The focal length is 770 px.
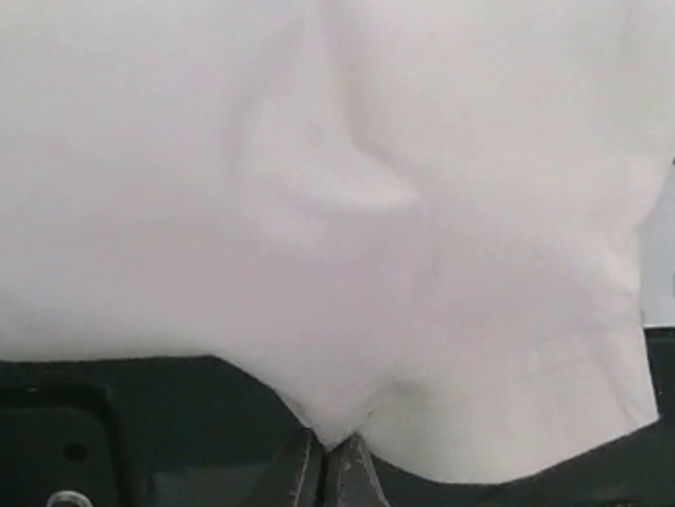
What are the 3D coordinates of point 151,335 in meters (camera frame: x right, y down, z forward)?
(-0.042, 0.019, 0.176)

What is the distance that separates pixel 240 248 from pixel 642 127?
0.098 meters

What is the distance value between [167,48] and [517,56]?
0.078 m

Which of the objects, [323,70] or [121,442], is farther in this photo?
[121,442]

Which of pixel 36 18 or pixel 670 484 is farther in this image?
pixel 670 484

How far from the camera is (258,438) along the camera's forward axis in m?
0.223

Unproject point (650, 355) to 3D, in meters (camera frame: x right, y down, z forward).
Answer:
(0.092, 0.030, 0.220)

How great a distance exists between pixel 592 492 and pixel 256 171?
15.0cm

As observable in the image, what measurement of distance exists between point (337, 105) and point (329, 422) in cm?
7.0

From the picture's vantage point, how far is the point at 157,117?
0.173 m

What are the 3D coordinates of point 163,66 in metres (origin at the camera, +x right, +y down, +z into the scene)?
(-0.037, -0.040, 0.172)

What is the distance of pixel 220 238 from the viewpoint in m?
0.173

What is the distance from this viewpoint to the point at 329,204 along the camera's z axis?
0.569 ft

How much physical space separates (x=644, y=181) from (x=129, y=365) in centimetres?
14.3

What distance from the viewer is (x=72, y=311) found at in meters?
0.175

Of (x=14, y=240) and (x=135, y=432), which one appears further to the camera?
(x=135, y=432)

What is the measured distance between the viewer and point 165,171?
17.4cm

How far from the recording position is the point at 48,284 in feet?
0.573

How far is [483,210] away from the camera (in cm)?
18.0

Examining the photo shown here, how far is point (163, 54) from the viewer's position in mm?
172

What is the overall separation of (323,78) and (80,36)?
0.053 m
